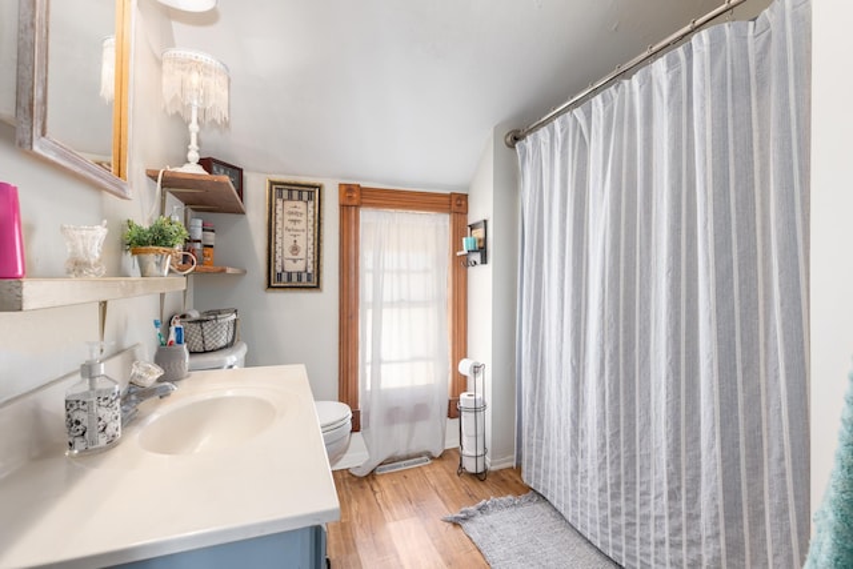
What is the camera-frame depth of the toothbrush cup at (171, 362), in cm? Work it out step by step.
Edges: (171, 345), (171, 382)
Real span across the line of sight: about 12.4 cm
Apparent span = 382 - 345 = 37 px
Focal length: about 360 px
Distance from the camera = focal length * real span / apparent span = 360 * 12.4 / 37 = 120.6 cm
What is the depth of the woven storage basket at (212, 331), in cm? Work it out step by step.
Edges: (181, 321), (238, 321)
Real span across the line of sight: about 26.0 cm
Apparent span = 238 - 181 = 57 px
Distance from the camera = focal length * real span / apparent span = 360 * 26.0 / 57 = 164.2 cm
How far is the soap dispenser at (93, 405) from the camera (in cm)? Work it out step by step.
Edges: (91, 342), (93, 451)
Real span across the line of sight: about 21.7 cm
Apparent span = sqrt((93 - 91)^2 + (451 - 342)^2) = 109 px
Distance from the camera = focal length * real span / apparent span = 360 * 21.7 / 109 = 71.7 cm
